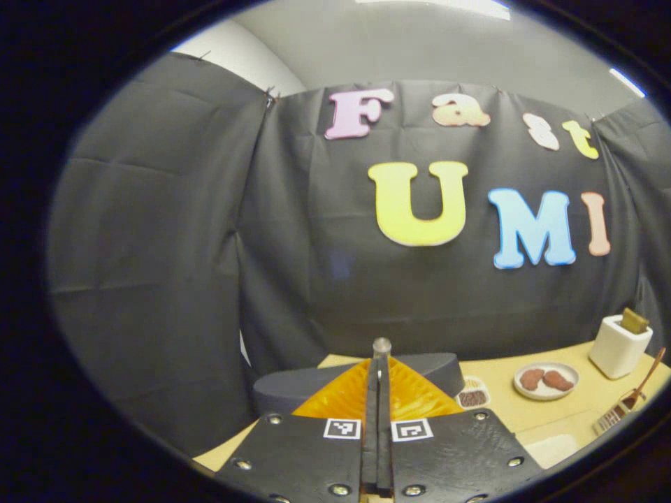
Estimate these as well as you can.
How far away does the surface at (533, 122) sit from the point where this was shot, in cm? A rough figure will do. Along the camera's viewing axis, the surface at (533, 122) is 51cm out.
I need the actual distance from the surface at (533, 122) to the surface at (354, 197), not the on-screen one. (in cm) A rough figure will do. As the crow flies, the surface at (533, 122) to the surface at (354, 197) is 90cm.
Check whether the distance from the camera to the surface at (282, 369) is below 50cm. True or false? false
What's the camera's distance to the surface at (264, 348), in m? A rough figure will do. The z-distance from the camera to the surface at (264, 348) is 0.86m.
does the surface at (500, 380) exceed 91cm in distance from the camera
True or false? false
